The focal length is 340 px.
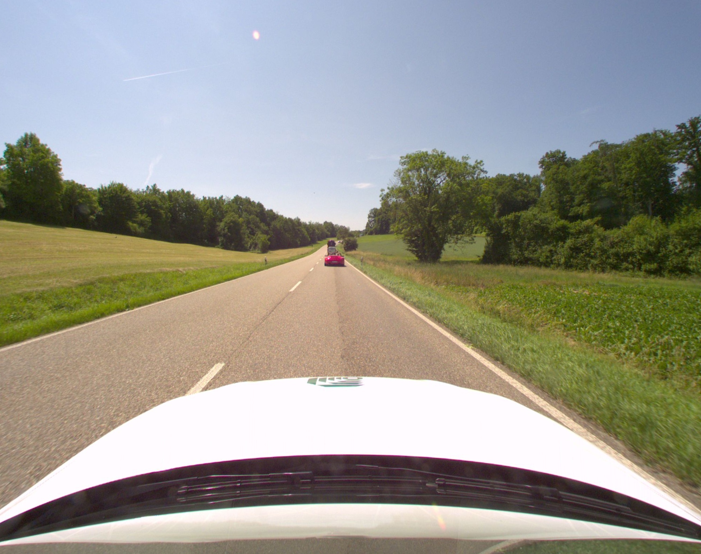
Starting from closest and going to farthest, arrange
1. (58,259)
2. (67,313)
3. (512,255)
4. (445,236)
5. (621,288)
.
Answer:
1. (67,313)
2. (58,259)
3. (621,288)
4. (512,255)
5. (445,236)

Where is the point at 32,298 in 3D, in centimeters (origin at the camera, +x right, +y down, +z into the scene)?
(-827, 55, 844)

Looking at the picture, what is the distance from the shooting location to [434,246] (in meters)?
60.5

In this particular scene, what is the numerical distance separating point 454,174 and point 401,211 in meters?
10.4

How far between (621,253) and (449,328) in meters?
47.8

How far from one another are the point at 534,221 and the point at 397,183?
23.8 metres

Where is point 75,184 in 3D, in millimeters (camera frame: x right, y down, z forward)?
(-64432, -21397, 74432)

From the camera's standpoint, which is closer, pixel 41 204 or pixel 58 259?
pixel 58 259

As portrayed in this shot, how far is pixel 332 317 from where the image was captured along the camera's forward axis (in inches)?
303

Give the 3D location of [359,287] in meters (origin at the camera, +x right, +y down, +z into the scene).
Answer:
(0.33, 0.40, 14.20)

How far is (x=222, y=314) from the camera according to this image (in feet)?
26.0

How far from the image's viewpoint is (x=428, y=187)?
60254 mm

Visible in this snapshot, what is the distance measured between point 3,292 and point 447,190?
178 ft

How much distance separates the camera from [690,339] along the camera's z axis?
11.0 meters

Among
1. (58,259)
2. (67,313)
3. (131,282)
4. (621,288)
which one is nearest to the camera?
(67,313)

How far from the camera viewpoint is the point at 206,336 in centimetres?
597

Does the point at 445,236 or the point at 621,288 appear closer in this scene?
the point at 621,288

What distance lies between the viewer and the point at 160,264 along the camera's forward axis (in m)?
18.4

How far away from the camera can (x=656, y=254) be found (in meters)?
40.6

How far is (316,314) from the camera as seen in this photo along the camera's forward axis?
8.21 meters

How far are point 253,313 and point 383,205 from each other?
174ft

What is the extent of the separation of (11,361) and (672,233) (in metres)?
53.3

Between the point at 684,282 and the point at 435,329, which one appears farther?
the point at 684,282
